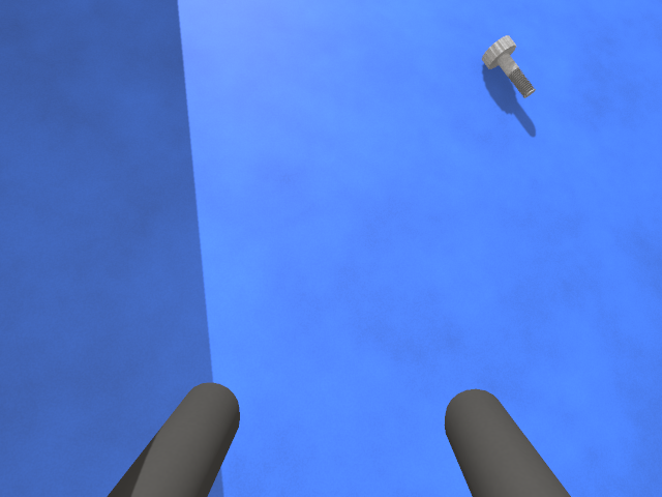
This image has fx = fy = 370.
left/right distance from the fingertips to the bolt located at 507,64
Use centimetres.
10.2 to the right
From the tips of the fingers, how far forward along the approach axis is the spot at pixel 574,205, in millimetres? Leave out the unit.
149
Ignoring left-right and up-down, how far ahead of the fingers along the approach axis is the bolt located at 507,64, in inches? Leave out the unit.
6.5
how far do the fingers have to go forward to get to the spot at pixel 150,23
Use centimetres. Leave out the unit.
13.5
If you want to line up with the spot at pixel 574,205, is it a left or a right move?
right
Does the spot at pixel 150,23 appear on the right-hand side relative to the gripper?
no
